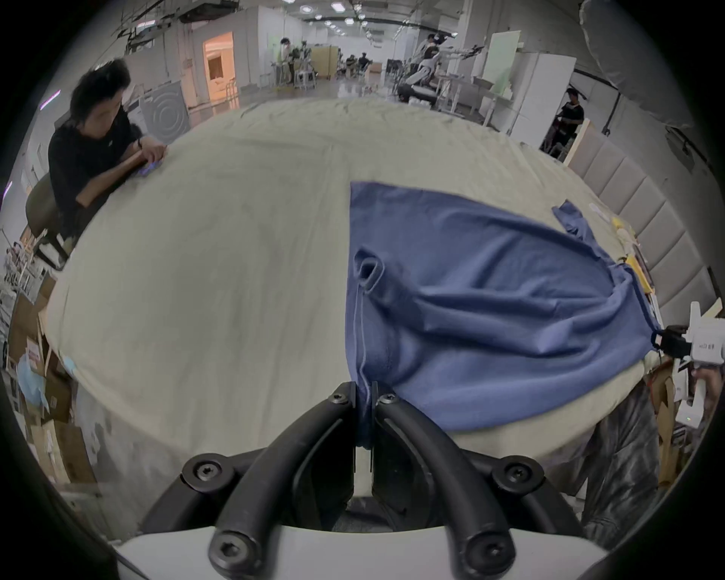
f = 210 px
Question: Depth estimate for the point at <463, 202>, please.
[A] 0.268 m
[B] 0.132 m
[C] 0.065 m
Answer: [A] 0.268 m

Question: Does the camera see the point at <287, 309> at a greater distance than the point at <366, 201>?
[A] Yes
[B] No
Answer: [B] No

Question: So how far away from us is the point at <412, 295> in this picture?
[A] 0.178 m
[B] 0.374 m
[C] 0.085 m
Answer: [A] 0.178 m

Question: What depth does the camera see the point at <254, 298> at?
[A] 0.270 m
[B] 0.411 m
[C] 0.178 m
[D] 0.117 m
Answer: [C] 0.178 m

